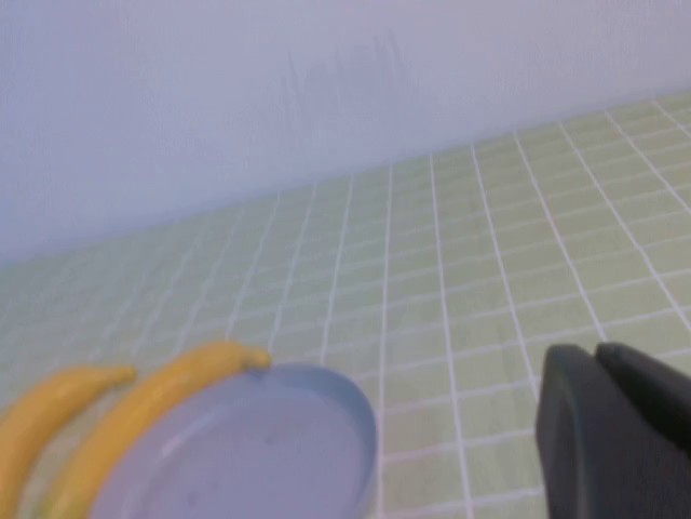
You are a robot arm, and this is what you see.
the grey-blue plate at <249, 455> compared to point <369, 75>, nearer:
the grey-blue plate at <249, 455>
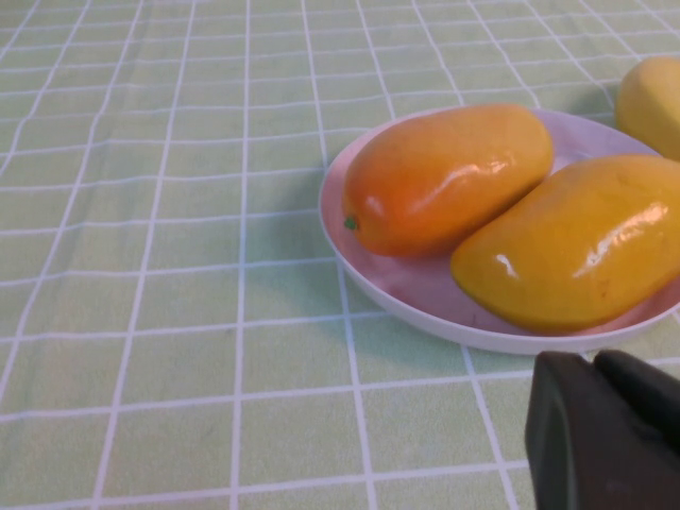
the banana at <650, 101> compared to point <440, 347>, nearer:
point <440, 347>
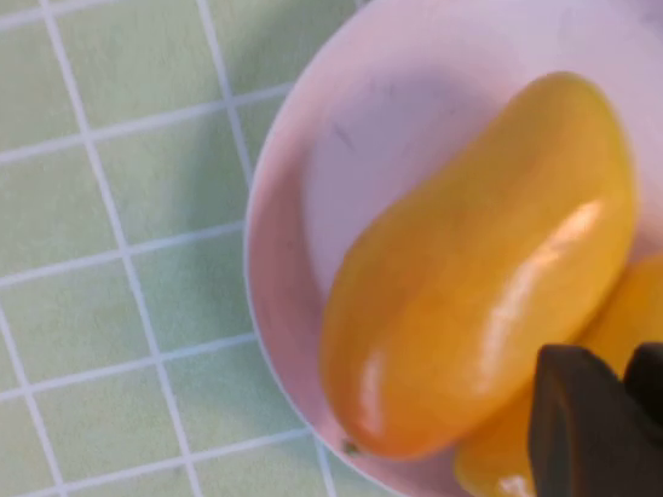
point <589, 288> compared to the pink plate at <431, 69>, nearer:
point <589, 288>
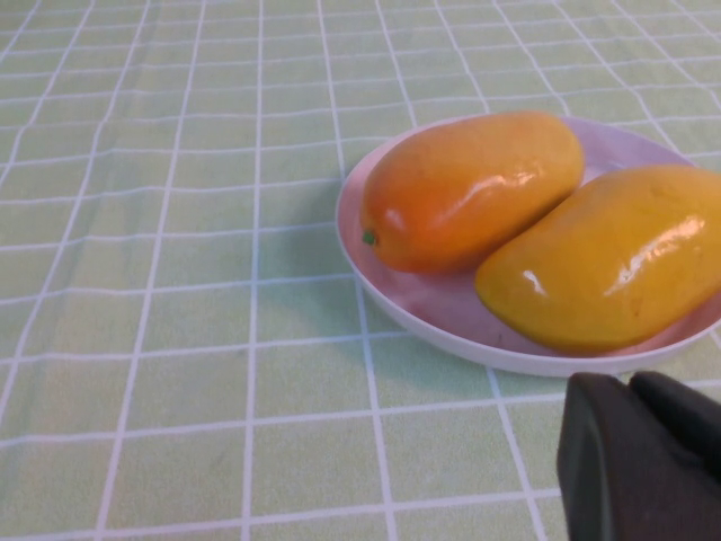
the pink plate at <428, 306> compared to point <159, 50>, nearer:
the pink plate at <428, 306>
